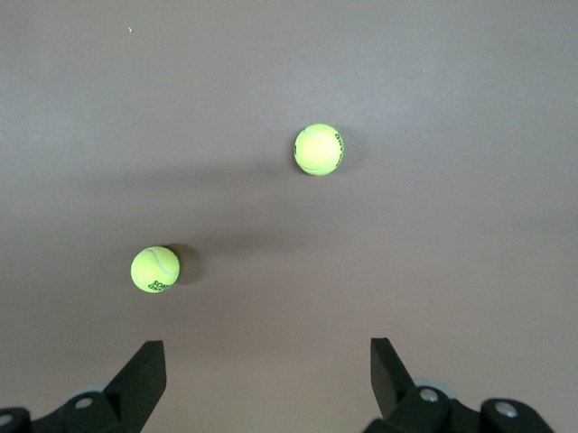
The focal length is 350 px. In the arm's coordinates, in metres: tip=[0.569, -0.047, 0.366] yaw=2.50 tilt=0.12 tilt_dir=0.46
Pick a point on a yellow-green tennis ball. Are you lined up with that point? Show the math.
Yellow-green tennis ball: at (320, 142)
Spot straight below the gripper: (294, 202)
Error right in the picture ≈ 0.034 m
Error up in the picture ≈ 0.089 m
Picture right, in the arm's axes = (cos(yaw), sin(yaw)) = (cos(2.50), sin(2.50)) = (-0.801, 0.598)
Picture up, in the arm's axes = (-sin(yaw), cos(yaw)) = (-0.598, -0.801)
Move = error right · picture right + error up · picture up = 0.034 · (-0.801, 0.598) + 0.089 · (-0.598, -0.801) = (-0.080, -0.051) m
Goal = tip + move = (0.569, -0.047) + (-0.080, -0.051) = (0.489, -0.098) m
Length of the move = √((-0.080)² + (-0.051)²) = 0.095 m
Lined up (within 0.02 m)? 0.095 ≥ 0.02, so no
